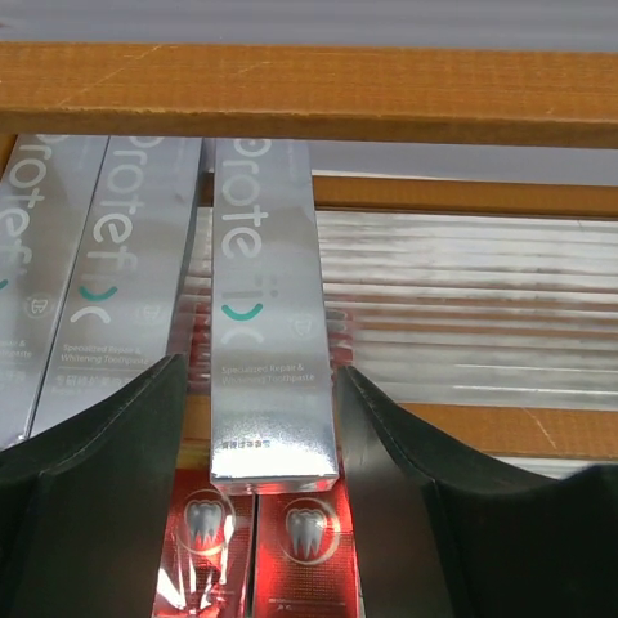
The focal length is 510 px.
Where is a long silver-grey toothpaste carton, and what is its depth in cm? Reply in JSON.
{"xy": [271, 399], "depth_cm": 17.7}
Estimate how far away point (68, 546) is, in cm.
7.3
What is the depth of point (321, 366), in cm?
18.2
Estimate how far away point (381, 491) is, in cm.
8.4
